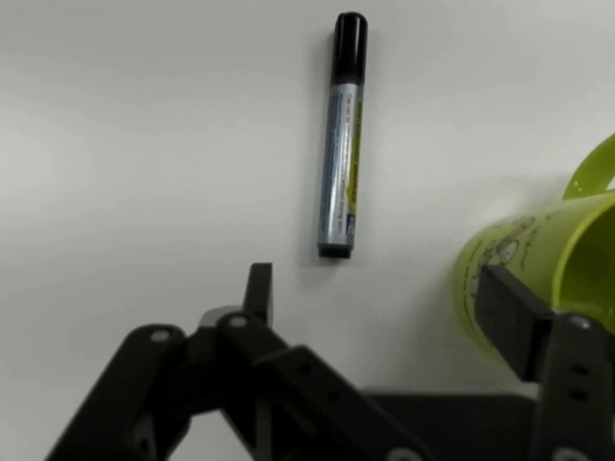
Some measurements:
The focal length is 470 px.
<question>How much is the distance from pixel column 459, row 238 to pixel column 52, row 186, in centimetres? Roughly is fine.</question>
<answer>Approx. 22 centimetres.</answer>
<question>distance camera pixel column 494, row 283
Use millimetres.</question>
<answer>Approx. 155 millimetres.</answer>
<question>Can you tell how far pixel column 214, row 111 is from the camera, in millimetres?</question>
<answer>Approx. 252 millimetres.</answer>
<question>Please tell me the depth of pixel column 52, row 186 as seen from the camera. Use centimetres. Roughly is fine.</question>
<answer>Approx. 25 centimetres.</answer>
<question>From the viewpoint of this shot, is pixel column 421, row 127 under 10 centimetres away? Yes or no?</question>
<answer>No.</answer>
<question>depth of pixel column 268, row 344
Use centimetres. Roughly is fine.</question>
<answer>Approx. 11 centimetres.</answer>
